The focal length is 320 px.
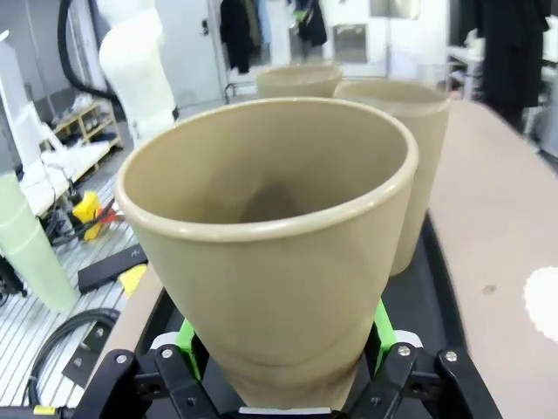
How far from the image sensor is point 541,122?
7.169 ft

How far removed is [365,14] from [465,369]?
3.886 metres

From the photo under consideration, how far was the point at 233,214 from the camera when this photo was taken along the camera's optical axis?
130 mm

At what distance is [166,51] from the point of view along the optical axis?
3.433 metres

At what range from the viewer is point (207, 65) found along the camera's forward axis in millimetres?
3561

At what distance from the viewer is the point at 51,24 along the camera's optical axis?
7.115 feet

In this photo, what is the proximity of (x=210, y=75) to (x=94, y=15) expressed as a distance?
2.120m

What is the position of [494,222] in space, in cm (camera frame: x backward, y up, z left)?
(-32.1, -0.6, -25.0)

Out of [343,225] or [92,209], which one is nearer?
[343,225]

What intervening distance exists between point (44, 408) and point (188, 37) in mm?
4015

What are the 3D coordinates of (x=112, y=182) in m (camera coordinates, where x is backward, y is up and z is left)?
(-0.826, 0.103, 0.503)

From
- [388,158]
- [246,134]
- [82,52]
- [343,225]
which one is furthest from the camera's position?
[82,52]

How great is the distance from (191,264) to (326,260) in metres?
0.027

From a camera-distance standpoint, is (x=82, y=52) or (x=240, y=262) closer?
(x=240, y=262)

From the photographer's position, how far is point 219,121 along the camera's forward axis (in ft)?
0.372

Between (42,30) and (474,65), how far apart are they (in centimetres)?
401.3

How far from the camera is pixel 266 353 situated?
8.3 centimetres

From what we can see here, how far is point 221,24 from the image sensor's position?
316.3 cm

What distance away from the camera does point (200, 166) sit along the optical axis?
0.114 metres

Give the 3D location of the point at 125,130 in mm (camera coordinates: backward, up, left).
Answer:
(-3535, 1088, 1991)

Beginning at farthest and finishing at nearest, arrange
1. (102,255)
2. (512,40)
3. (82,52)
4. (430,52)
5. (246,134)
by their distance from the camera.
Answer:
(430,52), (82,52), (512,40), (102,255), (246,134)

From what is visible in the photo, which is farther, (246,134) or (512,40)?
(512,40)

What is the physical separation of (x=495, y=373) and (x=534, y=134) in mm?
3283
